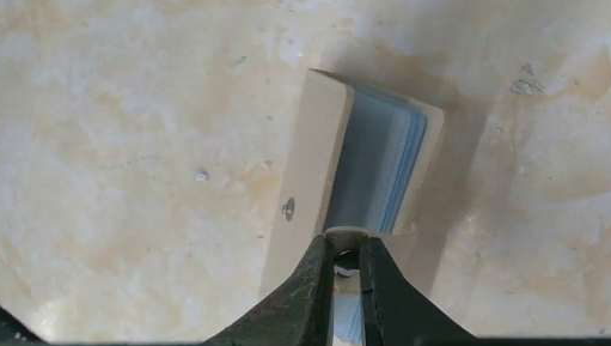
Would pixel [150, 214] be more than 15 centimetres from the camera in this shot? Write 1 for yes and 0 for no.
1
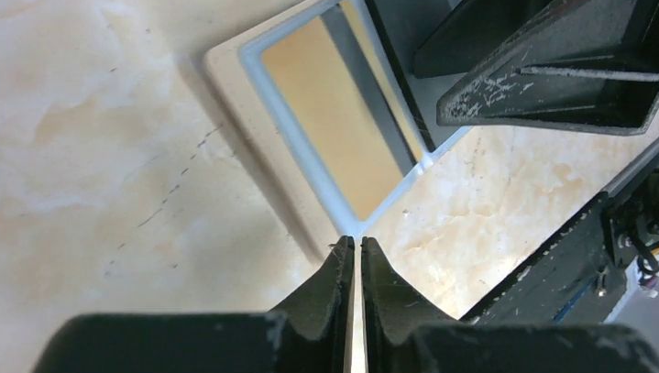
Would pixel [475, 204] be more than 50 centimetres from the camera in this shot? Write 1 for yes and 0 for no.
0
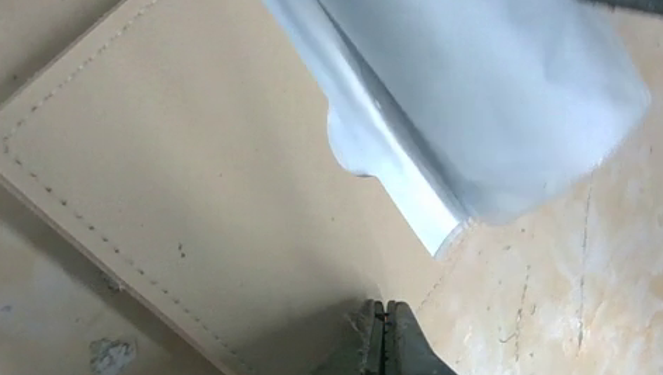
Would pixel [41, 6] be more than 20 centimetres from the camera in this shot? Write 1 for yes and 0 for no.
0
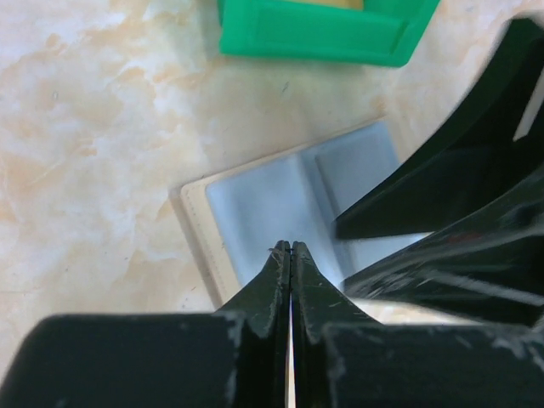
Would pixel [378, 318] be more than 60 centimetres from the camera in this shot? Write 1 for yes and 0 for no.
0
